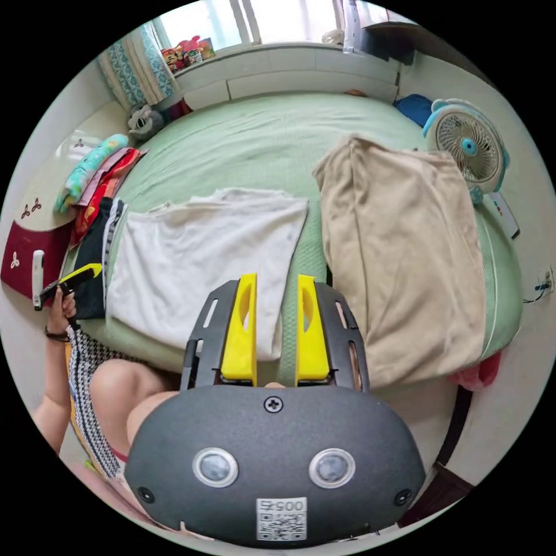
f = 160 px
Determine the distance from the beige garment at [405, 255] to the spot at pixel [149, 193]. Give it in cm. Somewhere around 69.8 centimeters.
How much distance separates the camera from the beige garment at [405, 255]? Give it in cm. That's 14.4 centimeters.
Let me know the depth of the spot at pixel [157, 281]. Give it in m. Depth: 0.292 meters.
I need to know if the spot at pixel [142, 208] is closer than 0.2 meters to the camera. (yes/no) No
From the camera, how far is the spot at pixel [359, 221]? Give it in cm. Estimated at 17.4 centimeters.
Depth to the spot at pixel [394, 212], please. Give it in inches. About 6.1 inches.
